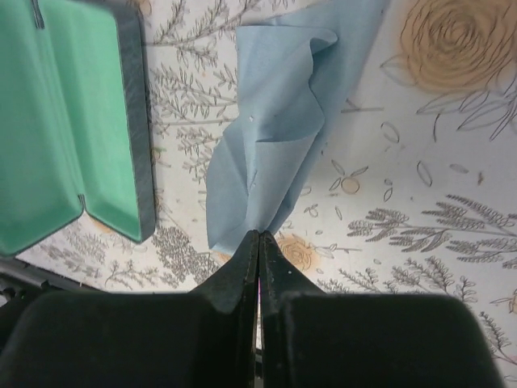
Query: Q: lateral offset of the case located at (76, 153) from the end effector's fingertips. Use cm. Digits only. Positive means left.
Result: 13.8
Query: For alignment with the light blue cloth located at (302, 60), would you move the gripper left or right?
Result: right
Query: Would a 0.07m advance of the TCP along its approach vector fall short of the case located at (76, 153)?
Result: Yep
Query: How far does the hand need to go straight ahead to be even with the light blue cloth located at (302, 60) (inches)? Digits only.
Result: 1.9
